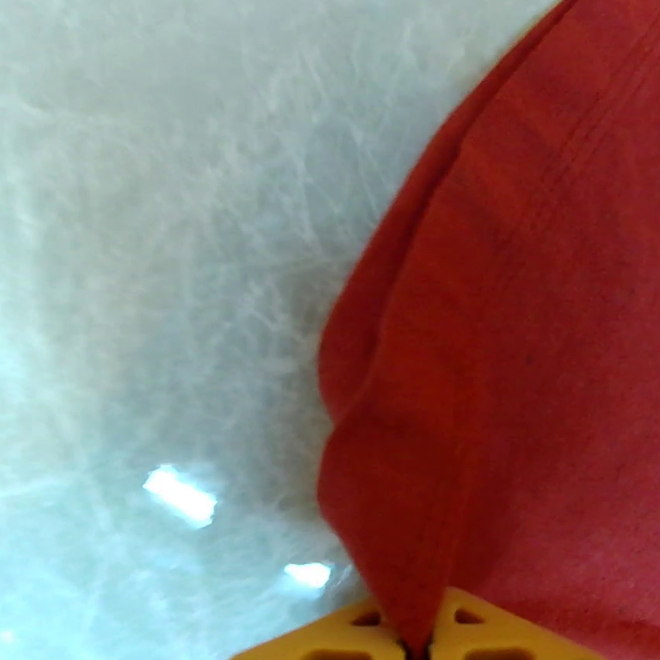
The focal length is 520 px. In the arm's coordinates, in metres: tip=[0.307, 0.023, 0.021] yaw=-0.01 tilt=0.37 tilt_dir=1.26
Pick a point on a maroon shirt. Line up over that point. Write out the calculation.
Maroon shirt: pixel (604, 314)
Where the gripper would land: (367, 541)
Error right in the picture ≈ 0.051 m
Error up in the picture ≈ 0.051 m
Picture right, in the arm's axes = (cos(yaw), sin(yaw)) = (cos(-0.01), sin(-0.01)) = (1.000, -0.010)
Picture up, in the arm's axes = (-sin(yaw), cos(yaw)) = (0.010, 1.000)
Move = error right × picture right + error up × picture up = 0.051 × (1.000, -0.010) + 0.051 × (0.010, 1.000) = (0.052, 0.050) m
Goal = tip + move = (0.307, 0.023) + (0.052, 0.050) = (0.359, 0.073) m
Distance to move = √(0.052² + 0.050²) = 0.072 m
Lined up to begin with (within 0.02 m)? 0.072 ≥ 0.02, so no
